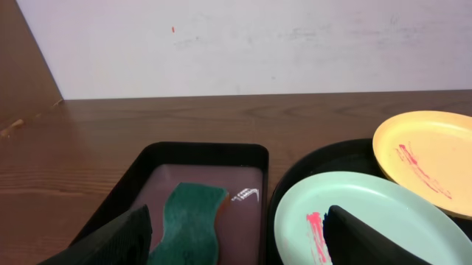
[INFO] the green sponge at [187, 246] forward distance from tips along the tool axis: 8.7cm
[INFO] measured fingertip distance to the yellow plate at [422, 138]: 38.3cm
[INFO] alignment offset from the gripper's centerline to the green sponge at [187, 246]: Left by 4.7cm, then down by 12.8cm
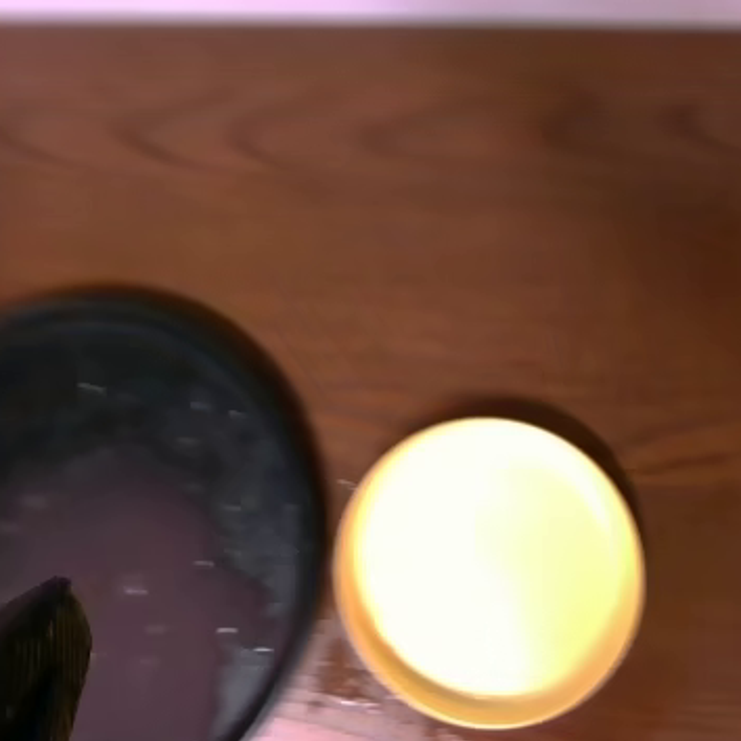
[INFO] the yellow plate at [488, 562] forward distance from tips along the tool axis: 28.0cm
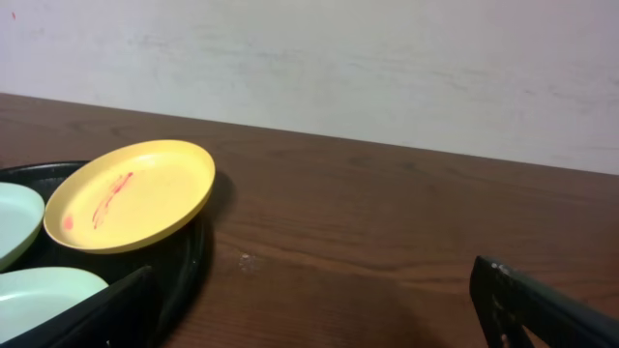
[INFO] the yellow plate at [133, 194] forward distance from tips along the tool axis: 25.8cm
